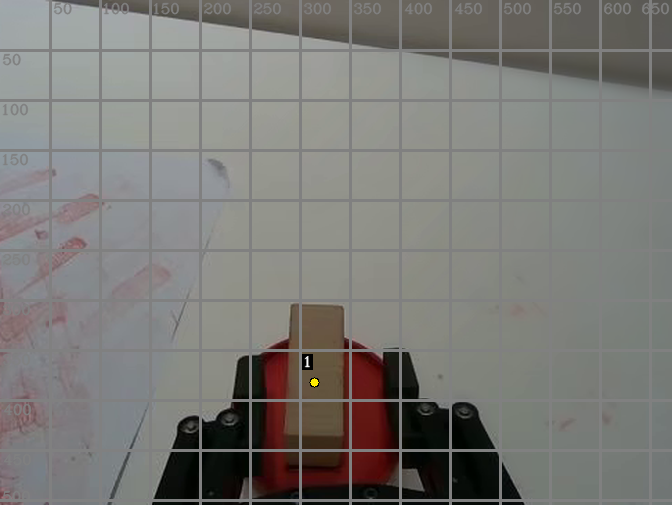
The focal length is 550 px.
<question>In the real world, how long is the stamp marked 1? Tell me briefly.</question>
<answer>Roughly 4.7 cm at its longest.</answer>
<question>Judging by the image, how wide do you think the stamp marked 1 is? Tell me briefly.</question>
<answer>roughly 1.6 cm</answer>
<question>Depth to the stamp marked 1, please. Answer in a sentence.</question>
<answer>It's about 15.8 cm away.</answer>
